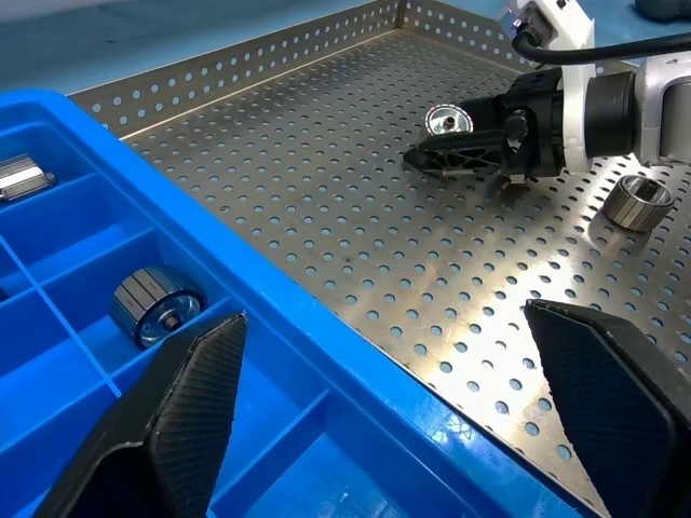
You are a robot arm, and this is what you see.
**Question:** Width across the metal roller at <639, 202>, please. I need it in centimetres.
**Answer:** 3.8

